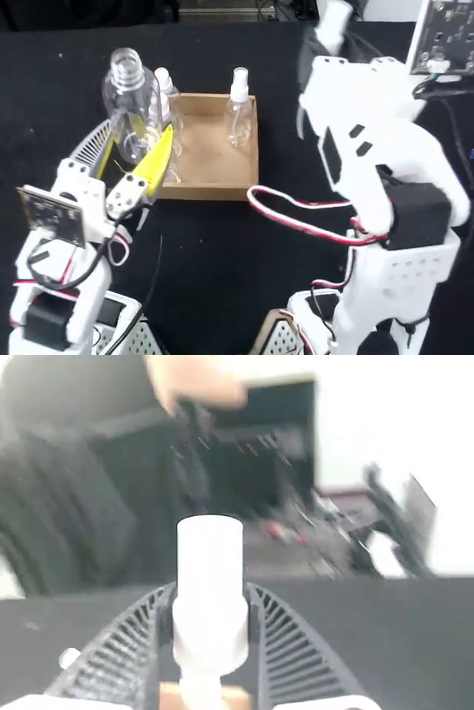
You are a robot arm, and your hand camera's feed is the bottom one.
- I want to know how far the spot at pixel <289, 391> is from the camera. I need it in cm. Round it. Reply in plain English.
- About 148 centimeters.
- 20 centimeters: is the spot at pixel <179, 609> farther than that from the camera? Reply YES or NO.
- NO
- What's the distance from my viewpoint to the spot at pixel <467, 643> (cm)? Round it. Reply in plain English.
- I'd estimate 41 centimeters.
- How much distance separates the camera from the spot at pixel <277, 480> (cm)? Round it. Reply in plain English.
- I'd say 174 centimeters.
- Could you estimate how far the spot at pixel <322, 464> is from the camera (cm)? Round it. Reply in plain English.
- The spot at pixel <322, 464> sits about 169 centimeters away.
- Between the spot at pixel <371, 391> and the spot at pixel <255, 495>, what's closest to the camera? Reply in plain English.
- The spot at pixel <371, 391> is closer to the camera.
